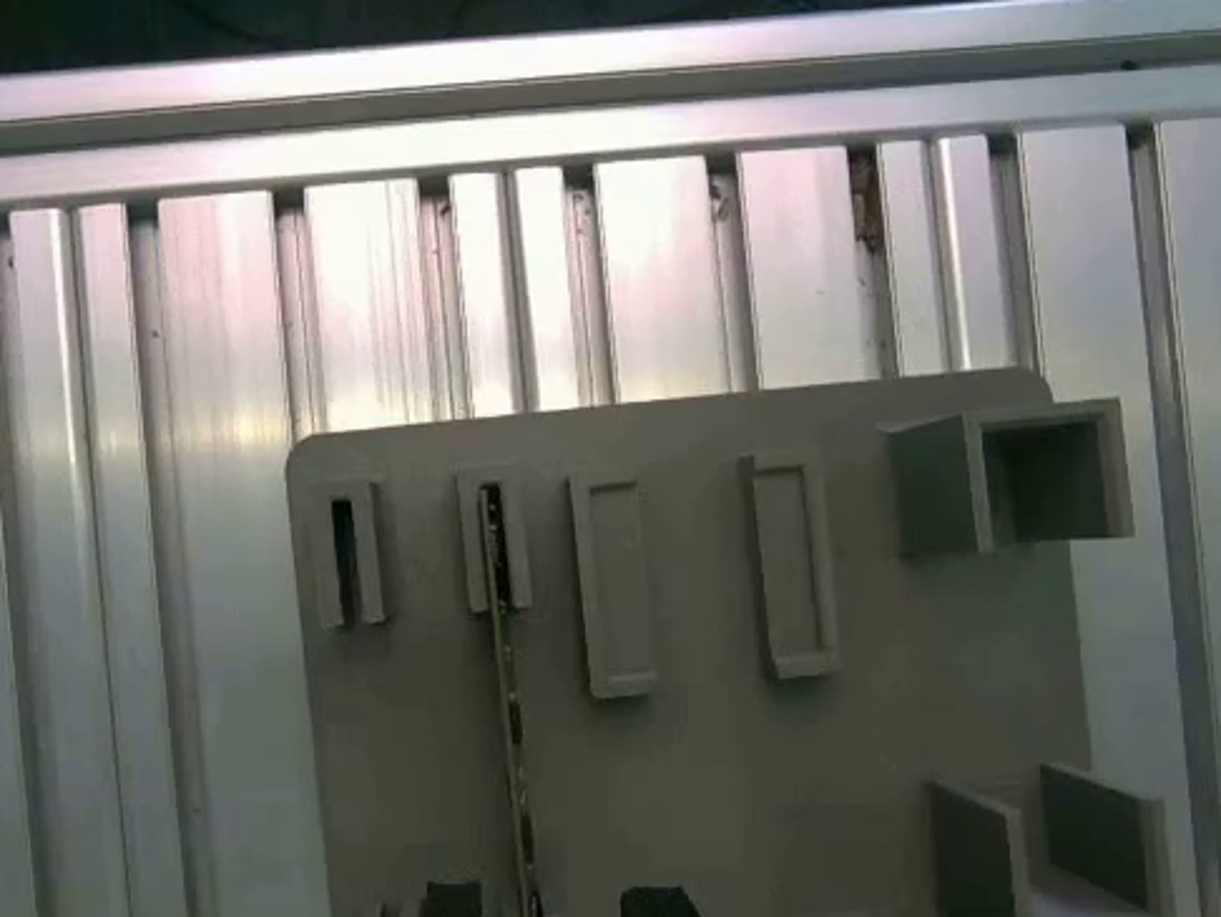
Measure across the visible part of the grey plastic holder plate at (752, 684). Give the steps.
Real size ~ 20.5 cm
Edges: (321, 792), (1084, 717)
Apparent size = sqrt((1084 - 321)**2 + (792 - 717)**2) = 767 px
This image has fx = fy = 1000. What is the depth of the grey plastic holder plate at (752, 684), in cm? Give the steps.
Depth = focal length * real size / apparent size = 1000 * 20.5 / 767 = 26.7 cm
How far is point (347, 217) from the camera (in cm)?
27.1
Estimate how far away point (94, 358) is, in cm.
26.9
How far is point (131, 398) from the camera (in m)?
0.269
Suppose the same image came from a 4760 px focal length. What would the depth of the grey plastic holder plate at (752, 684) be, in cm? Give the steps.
Depth = focal length * real size / apparent size = 4760 * 20.5 / 767 = 127.2 cm
